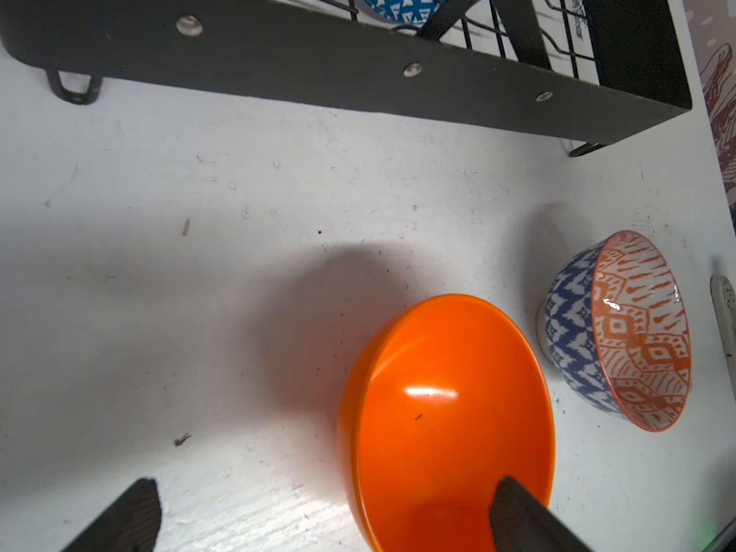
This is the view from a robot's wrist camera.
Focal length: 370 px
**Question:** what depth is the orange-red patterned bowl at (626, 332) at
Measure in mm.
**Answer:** 306mm

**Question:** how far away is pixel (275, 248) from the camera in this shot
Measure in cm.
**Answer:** 18cm

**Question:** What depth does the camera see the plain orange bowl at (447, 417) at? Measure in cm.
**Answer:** 21cm

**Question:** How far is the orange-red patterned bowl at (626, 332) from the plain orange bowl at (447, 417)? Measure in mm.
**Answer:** 180mm

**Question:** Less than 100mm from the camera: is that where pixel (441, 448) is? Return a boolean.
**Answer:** False

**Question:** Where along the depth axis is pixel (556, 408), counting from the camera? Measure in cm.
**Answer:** 29cm

